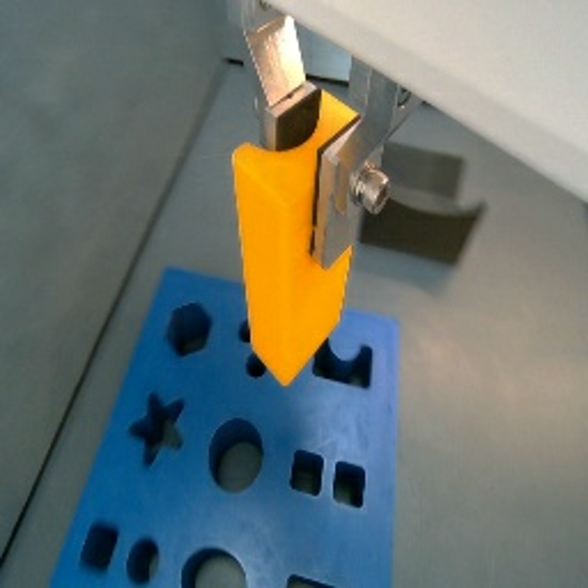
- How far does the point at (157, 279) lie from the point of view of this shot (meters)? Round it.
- 0.41 meters
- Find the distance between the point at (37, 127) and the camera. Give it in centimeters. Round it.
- 31 centimeters
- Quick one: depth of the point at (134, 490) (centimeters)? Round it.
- 27 centimeters
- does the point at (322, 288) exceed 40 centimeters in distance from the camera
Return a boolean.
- False
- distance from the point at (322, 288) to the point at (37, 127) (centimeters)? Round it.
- 29 centimeters
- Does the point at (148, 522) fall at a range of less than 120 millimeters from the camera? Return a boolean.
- False
